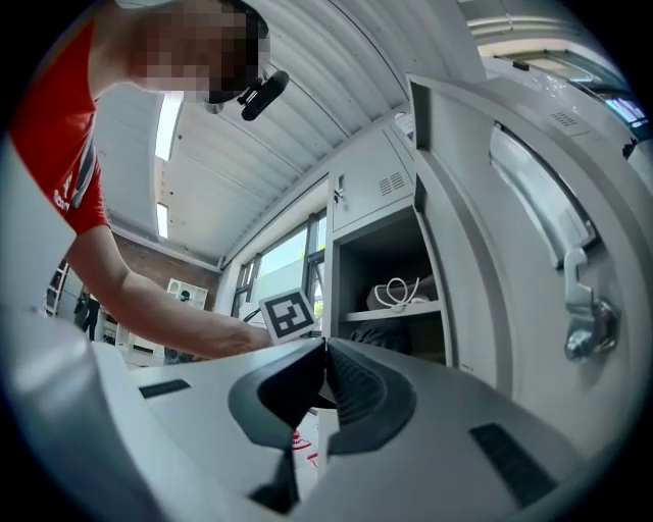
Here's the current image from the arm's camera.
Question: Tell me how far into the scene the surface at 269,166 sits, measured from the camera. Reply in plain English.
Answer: It's 172 cm away.

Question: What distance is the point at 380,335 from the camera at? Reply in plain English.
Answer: Looks like 24 cm.

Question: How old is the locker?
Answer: The photo can't tell.

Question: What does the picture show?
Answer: A fisheye view past a gripper's dark jaws shows a person in a red shirt reaching down beside an open grey metal locker.

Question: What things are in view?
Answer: A person in a red shirt, a gripper, a black-and-white square marker, a metal locker with a white cord inside, windows and ceiling lights.

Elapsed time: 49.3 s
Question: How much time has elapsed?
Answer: The elapsed time is 49.3 s.

